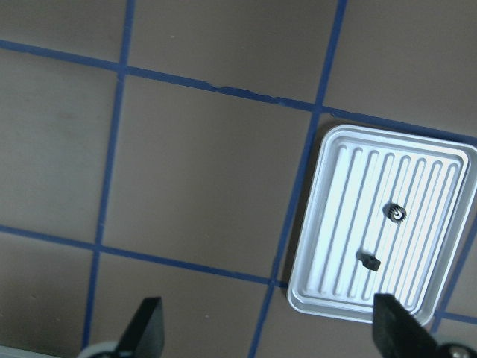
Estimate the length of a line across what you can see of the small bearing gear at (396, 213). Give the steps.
True size ≈ 2.3 cm
Edges: (388, 209), (404, 218)
Size in the image = √((404 - 388)² + (218 - 209)²) = 18 px
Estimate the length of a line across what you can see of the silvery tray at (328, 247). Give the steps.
True size ≈ 26.0 cm
Edges: (363, 322), (406, 134)
Size in the image = √((406 - 363)² + (322 - 134)²) = 193 px
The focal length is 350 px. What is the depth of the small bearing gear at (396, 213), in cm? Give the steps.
Depth = focal length × true size / size in the image = 350 × 2.3 / 18 = 44.7 cm
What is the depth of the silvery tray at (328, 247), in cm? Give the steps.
Depth = focal length × true size / size in the image = 350 × 26.0 / 193 = 47.2 cm
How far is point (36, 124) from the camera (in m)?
0.435
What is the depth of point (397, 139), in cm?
42.3
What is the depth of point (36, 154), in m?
0.444
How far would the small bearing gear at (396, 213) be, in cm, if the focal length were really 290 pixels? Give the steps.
Depth = focal length × true size / size in the image = 290 × 2.3 / 18 = 37.1 cm
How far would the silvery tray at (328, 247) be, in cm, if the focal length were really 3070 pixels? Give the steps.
Depth = focal length × true size / size in the image = 3070 × 26.0 / 193 = 413.6 cm
